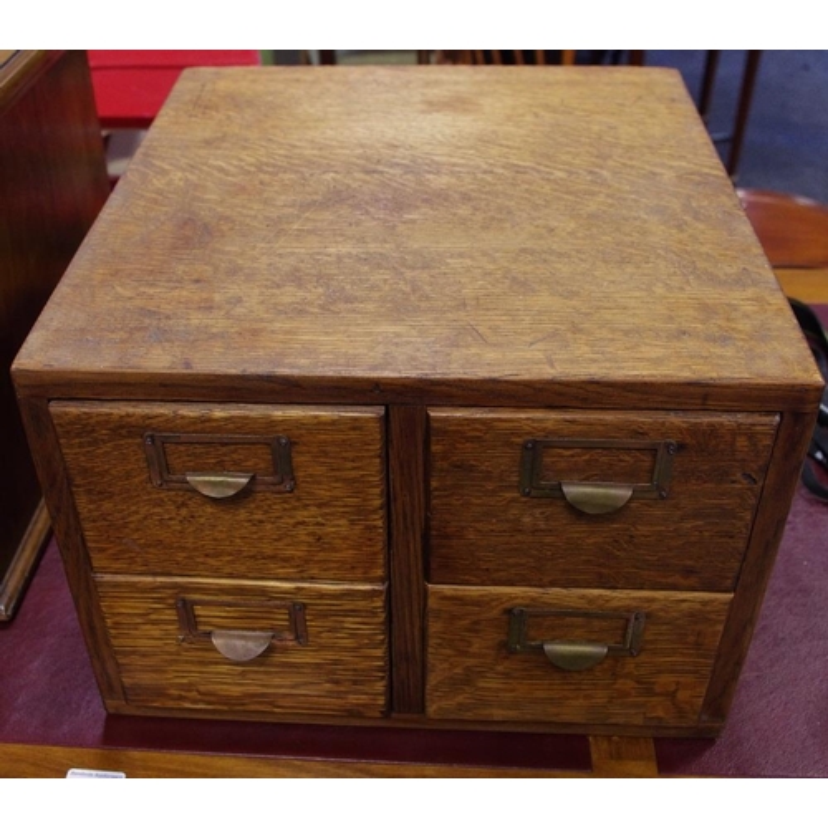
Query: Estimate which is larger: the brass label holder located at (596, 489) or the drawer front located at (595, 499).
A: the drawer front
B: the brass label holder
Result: A
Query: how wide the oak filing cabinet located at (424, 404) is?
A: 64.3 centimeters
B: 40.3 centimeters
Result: B
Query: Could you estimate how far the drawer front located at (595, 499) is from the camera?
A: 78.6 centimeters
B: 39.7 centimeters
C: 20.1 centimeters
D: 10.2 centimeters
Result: A
